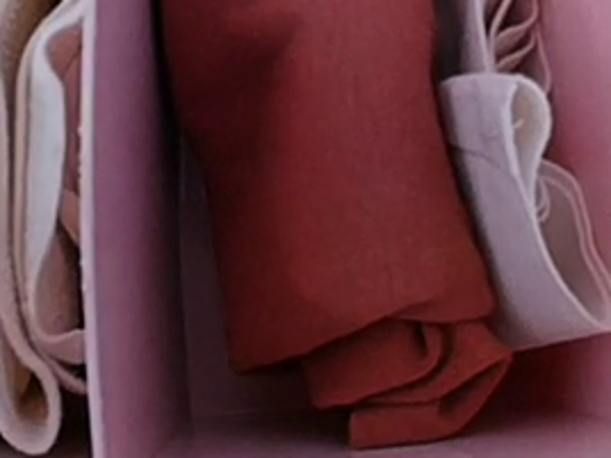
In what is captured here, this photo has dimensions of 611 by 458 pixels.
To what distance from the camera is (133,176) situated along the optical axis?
3.66 inches

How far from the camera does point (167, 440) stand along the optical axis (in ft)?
0.338

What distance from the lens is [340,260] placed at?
89 mm

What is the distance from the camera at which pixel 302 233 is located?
9.2 centimetres

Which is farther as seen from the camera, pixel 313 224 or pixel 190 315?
pixel 190 315

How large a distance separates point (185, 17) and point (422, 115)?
37 millimetres

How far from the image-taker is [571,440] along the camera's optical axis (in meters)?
0.084

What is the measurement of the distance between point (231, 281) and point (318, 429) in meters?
0.025

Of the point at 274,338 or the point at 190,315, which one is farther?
the point at 190,315

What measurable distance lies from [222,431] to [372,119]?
52 mm

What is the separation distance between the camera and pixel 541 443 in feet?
0.280

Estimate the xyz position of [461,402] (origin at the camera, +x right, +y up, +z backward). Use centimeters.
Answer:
(1.9, -2.1, -9.3)

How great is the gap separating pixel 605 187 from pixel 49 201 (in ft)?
0.218

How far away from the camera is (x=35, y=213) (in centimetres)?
8.8

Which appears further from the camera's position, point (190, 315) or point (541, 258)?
point (190, 315)

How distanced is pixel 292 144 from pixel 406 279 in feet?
0.074

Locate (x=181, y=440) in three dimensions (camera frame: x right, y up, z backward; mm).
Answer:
(-18, -30, -105)

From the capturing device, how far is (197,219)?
132mm

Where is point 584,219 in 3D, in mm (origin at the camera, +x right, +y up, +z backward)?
(35, 1, -94)

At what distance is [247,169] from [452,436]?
44 millimetres

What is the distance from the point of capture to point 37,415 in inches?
3.53
